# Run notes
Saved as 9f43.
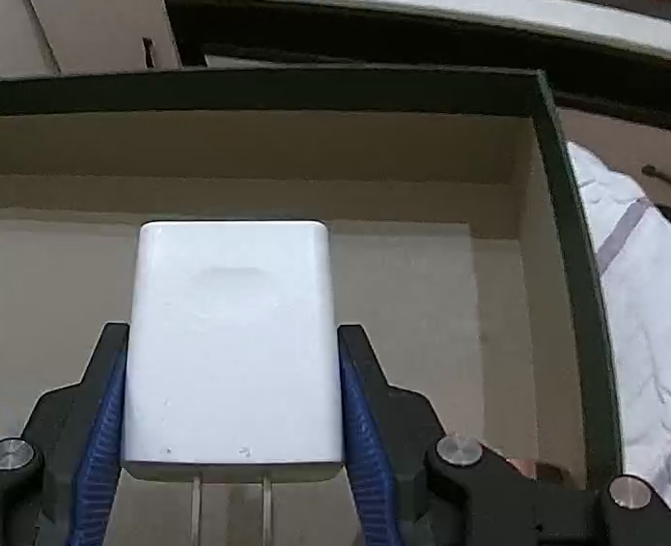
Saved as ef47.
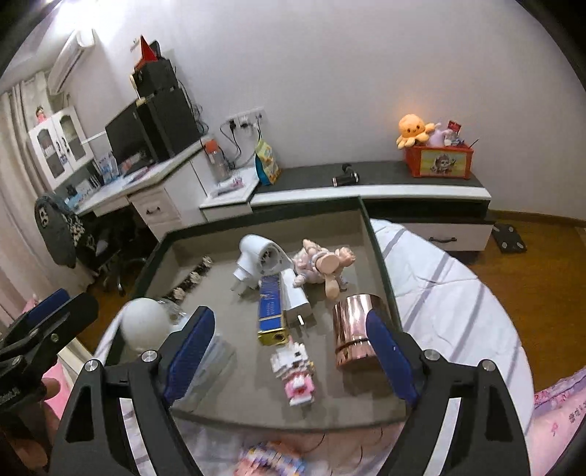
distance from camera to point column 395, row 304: 145 mm
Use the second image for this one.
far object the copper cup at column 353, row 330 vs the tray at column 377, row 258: The tray
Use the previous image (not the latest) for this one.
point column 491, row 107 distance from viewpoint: 196 mm
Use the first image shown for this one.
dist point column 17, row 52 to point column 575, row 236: 1122 mm
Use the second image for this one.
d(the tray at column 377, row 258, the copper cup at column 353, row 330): 73 mm
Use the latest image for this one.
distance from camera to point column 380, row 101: 886 mm
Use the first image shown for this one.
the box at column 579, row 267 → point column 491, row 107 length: 70 mm
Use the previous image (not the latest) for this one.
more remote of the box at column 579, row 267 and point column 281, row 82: Point column 281, row 82
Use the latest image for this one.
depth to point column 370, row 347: 139 mm
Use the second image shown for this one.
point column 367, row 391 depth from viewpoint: 150 mm
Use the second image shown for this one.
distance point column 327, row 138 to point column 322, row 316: 1133 mm
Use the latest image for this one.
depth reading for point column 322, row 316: 214 mm
